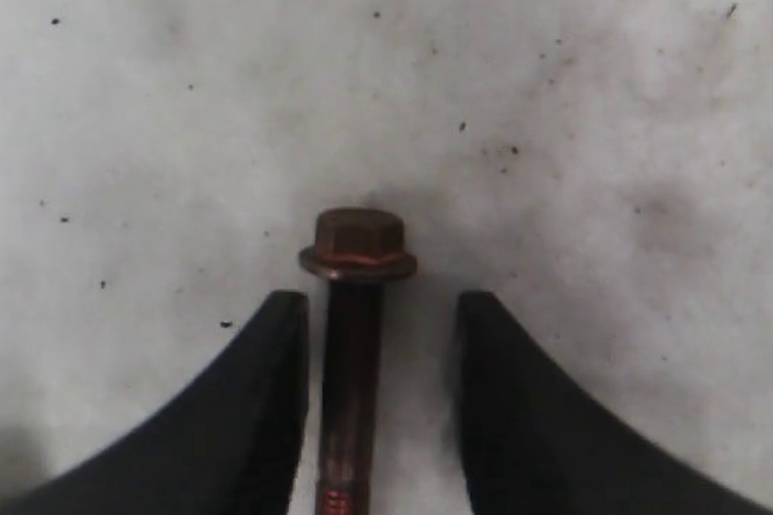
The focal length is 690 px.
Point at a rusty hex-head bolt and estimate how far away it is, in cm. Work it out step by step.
Position in the image: (352, 342)
Edge pixels: (354, 209), (371, 462)
Size in pixels = √((371 − 354)² + (462 − 209)²) = 254 px
Actual size ≈ 4.3 cm
Depth = focal length × actual size ÷ size in pixels = 690 × 4.3 ÷ 254 = 11.7 cm
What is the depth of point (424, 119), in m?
0.12
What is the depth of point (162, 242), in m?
0.13
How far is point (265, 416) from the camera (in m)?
0.08
